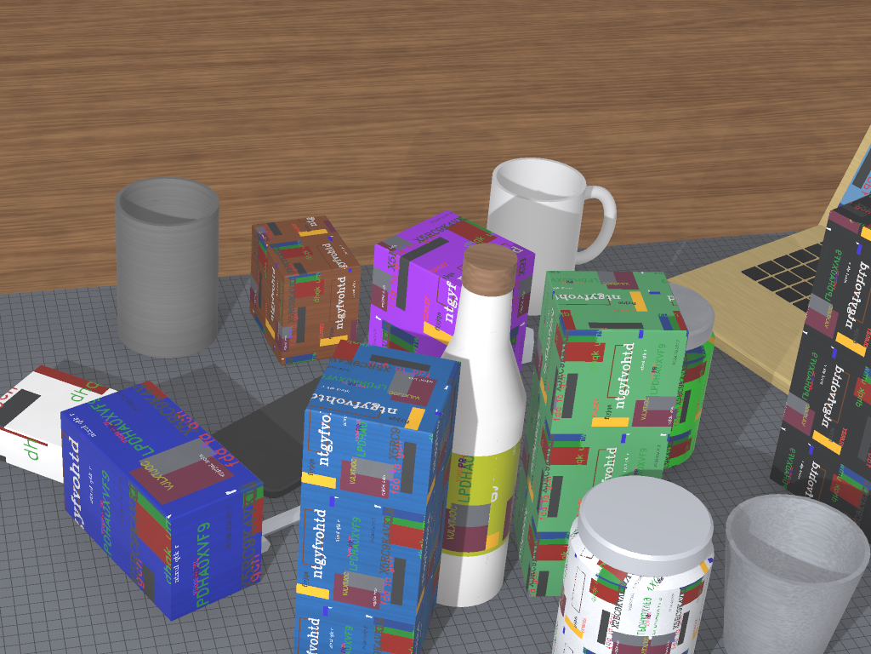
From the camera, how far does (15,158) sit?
310.4cm

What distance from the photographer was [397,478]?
0.94 m

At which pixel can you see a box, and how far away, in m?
(373, 500), 0.949 m

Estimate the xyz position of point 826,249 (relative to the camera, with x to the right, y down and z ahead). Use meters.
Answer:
(0.247, -0.049, 1.110)

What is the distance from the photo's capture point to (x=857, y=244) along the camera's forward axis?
1090 millimetres

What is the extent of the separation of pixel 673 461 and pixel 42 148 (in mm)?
2168

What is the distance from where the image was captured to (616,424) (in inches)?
40.23

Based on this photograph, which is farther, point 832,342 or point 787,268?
point 787,268

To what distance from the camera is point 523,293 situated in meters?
1.09

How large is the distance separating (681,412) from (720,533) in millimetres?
85

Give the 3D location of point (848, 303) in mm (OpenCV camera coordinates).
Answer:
(261, -15, 1110)

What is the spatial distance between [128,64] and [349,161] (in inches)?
22.54

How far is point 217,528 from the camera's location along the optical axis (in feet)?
3.38

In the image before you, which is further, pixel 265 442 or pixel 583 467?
pixel 265 442

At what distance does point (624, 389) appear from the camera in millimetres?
1009

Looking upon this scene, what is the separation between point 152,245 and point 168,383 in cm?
10.0

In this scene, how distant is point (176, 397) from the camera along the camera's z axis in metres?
1.24

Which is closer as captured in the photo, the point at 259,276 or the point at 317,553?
the point at 317,553
